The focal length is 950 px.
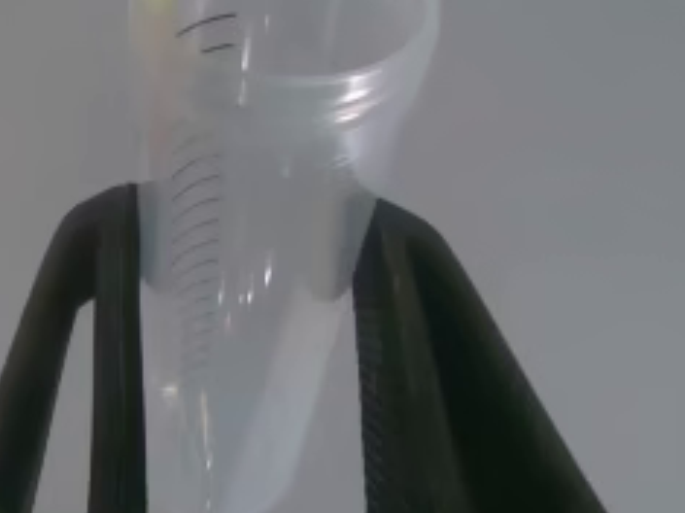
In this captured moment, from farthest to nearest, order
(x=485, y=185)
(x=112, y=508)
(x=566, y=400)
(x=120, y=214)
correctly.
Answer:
(x=566, y=400) → (x=485, y=185) → (x=120, y=214) → (x=112, y=508)

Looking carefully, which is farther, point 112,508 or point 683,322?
point 683,322

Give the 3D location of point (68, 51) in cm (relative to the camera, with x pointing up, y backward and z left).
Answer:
(6.9, -30.5, 9.1)

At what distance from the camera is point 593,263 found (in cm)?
33.5

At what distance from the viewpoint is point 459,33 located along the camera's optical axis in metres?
0.312

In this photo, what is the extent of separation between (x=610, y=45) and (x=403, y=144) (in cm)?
6.9

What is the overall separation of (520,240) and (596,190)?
0.028 meters

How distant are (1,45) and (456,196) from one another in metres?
0.160

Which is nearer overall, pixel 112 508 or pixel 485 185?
pixel 112 508

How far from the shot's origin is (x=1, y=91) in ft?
1.009

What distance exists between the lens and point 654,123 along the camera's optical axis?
1.060 feet

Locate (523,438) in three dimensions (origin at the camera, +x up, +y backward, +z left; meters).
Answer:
(-0.017, -0.091, -0.016)

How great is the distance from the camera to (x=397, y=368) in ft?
0.326

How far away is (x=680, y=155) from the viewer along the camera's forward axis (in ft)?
1.071

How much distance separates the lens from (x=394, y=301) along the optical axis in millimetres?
105

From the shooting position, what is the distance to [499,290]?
1.100 feet

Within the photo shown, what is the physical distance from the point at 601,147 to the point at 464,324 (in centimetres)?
23.7
